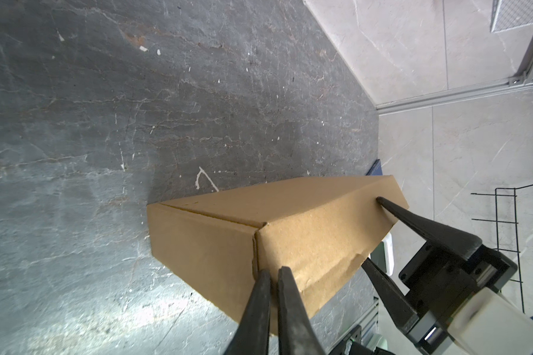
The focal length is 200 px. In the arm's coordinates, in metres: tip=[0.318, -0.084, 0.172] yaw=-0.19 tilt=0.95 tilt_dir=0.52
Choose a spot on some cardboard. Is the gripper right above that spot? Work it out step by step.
Cardboard: pixel (311, 224)
Where the gripper would land: (156, 232)
Error right in the image ~ 0.032 m
Error up in the image ~ 0.021 m
Image right, in the arm's axes = (cos(yaw), sin(yaw)) = (cos(-0.19), sin(-0.19)) = (0.982, -0.189)
Image up, in the arm's axes = (-sin(yaw), cos(yaw)) = (0.189, 0.982)
Move = error right * image right + error up * image up = 0.032 * (0.982, -0.189) + 0.021 * (0.189, 0.982) = (0.035, 0.015) m
New position = tip + move = (0.318, -0.084) + (0.035, 0.015) = (0.353, -0.069) m
Length of the move = sqrt(0.035**2 + 0.015**2) = 0.038 m
Lined up (within 0.02 m)? 0.038 >= 0.02, so no
